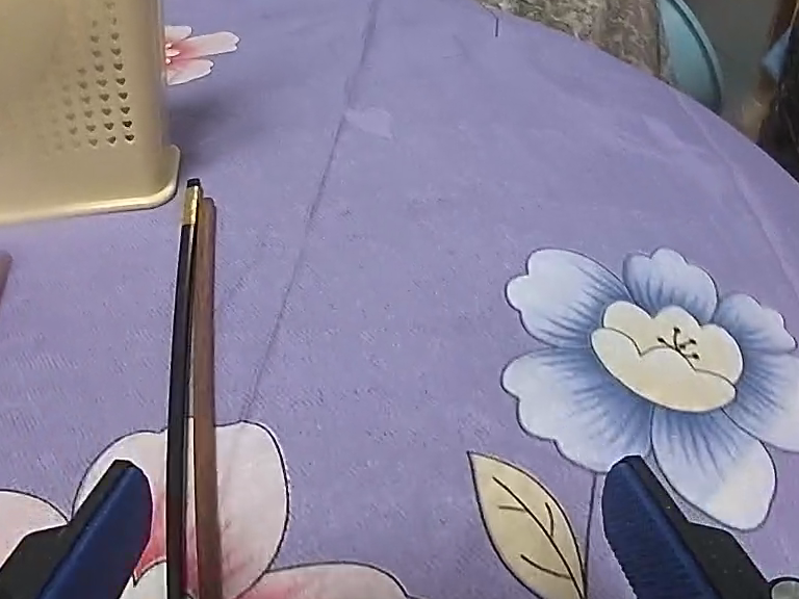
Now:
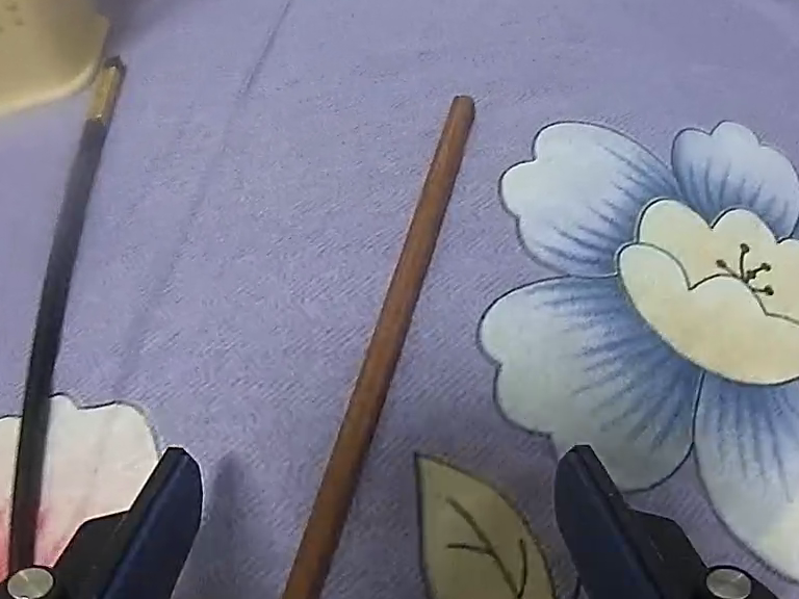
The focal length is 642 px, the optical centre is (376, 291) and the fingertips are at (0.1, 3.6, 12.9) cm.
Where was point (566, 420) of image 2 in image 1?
[565, 432]
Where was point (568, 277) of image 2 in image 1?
[558, 348]
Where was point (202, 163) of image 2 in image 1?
[285, 267]
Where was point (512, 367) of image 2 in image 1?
[526, 400]
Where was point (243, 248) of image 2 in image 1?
[326, 325]
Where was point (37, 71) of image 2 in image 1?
[135, 181]
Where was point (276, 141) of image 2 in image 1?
[339, 256]
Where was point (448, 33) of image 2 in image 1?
[459, 186]
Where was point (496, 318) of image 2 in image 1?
[512, 372]
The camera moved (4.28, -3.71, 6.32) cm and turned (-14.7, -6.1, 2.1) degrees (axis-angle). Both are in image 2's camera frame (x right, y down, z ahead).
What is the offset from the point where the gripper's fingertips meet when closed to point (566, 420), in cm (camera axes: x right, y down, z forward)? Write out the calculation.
In image 1: (565, 432)
Lens distortion: small
With the camera's turn undone = (565, 432) rotated by (14.7, 6.1, -2.1) degrees = (639, 259)
Shift in y = 259 − 420 = -161 px
Pixels from centre = 259 − 291 = -32 px
Depth = (focal length × move down − pixels from centre × move ahead) ÷ shift = (642 × (-3.71) − (-32) × 6.32) ÷ (-161) = (-2381.82 − (-202.24)) ÷ (-161) = -2179.58 ÷ (-161) = 13.5 cm
Right of the camera ≈ 4.2 cm
Down from the camera ≈ 2.8 cm
Offset = (right, down, depth) − fingertips = (4.2, 2.8, 13.5) − (0.1, 3.6, 12.9) = (4.1, -0.8, 0.6) cm
Would closing now pinch that exact spot? maybe
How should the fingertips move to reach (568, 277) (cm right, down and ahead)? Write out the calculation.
In image 1: (558, 348)
Lens distortion: small
With the camera's turn undone = (558, 348) rotated by (14.7, 6.1, -2.1) degrees = (636, 173)
Shift in y = 173 − 277 = -104 px
Pixels from centre = 173 − 291 = -118 px
Depth = (focal length × move down − pixels from centre × move ahead) ÷ shift = (642 × (-3.71) − (-118) × 6.32) ÷ (-104) = (-2381.82 − (-745.76)) ÷ (-104) = -1636.06 ÷ (-104) = 15.7 cm
Right of the camera = (x − centre x) × depth ÷ focal length = (568 − 376) × 15.7 ÷ 642 = 4.7 cm
Down from the camera = (y − centre y) × depth ÷ focal length = (277 − 291) × 15.7 ÷ 642 = -0.3 cm
Offset = (right, down, depth) − fingertips = (4.7, -0.3, 15.7) − (0.1, 3.6, 12.9) = (4.6, -3.9, 2.8) cm
Would closing now pinch that exact spot? no
